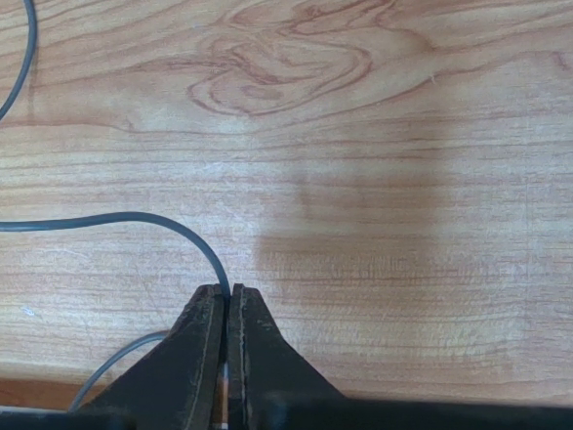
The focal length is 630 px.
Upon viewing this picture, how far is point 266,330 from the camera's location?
0.110m

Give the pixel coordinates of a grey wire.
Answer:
(47,226)

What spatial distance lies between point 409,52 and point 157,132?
0.067 m

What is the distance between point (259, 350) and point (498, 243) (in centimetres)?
8.0

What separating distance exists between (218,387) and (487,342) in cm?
9.7

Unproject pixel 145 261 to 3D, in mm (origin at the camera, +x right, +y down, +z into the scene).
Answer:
(-40, 13, 176)

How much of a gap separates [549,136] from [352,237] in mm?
51

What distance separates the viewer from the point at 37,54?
0.169m

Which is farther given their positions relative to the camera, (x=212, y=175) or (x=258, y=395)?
(x=212, y=175)

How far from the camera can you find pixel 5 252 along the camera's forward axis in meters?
0.186

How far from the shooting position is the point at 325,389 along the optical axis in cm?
8.5

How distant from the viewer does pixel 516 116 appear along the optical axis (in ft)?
0.489

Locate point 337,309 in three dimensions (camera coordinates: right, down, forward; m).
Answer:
(0.013, 0.025, 0.168)

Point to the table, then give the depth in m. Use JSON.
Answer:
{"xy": [561, 175], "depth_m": 0.150}

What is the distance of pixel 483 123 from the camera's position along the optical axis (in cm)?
15.1

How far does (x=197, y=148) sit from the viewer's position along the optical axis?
0.166 meters

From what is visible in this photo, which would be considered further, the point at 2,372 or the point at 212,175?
the point at 2,372

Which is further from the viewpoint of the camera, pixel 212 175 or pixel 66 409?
pixel 66 409

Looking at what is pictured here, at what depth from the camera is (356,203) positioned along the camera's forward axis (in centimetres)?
16.1
